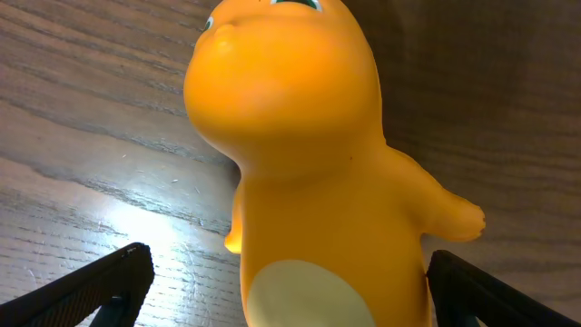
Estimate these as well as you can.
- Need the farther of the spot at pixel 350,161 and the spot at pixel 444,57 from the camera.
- The spot at pixel 444,57
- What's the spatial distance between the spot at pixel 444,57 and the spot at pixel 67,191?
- About 7.5 inches
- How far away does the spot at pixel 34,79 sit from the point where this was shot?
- About 5.2 inches
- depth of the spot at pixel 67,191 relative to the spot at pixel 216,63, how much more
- About 2.4 inches
